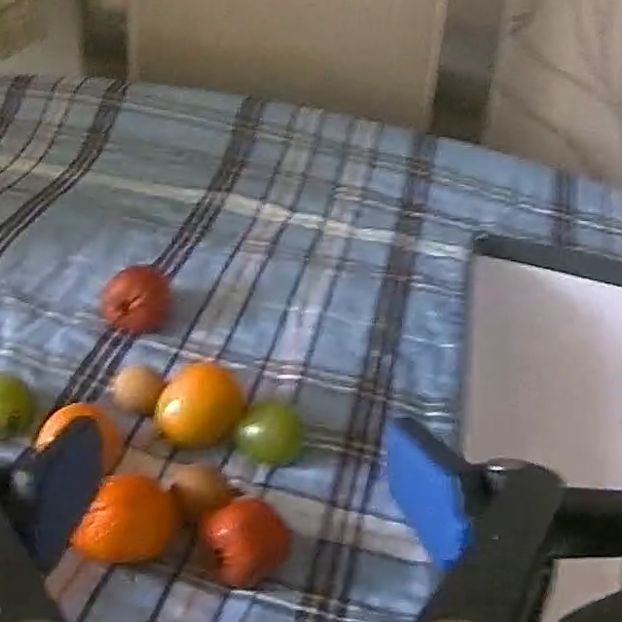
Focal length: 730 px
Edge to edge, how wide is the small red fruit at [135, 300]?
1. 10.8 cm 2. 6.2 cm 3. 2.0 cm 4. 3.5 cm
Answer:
4
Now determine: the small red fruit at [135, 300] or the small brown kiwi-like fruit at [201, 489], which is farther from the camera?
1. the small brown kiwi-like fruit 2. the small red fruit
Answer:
2
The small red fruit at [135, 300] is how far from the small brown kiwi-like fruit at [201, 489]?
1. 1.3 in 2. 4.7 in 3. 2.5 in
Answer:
2
